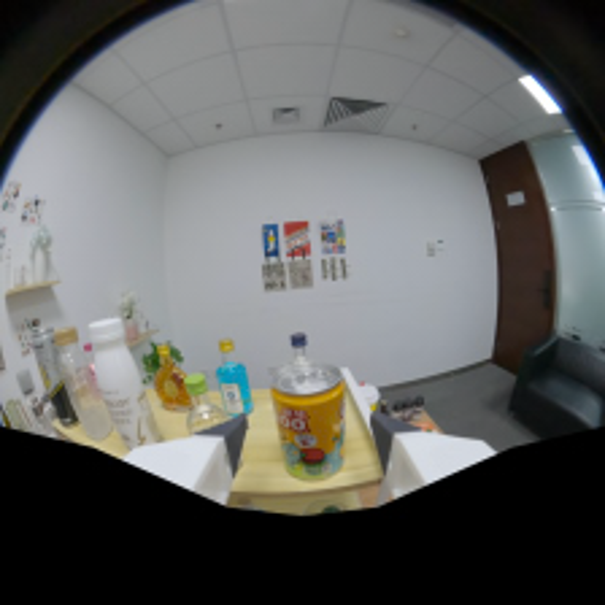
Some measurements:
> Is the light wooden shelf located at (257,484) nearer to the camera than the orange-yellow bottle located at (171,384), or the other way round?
light wooden shelf
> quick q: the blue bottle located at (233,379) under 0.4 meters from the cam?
Yes
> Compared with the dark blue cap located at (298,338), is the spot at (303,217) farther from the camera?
Yes
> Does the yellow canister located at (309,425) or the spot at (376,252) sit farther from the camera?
spot at (376,252)
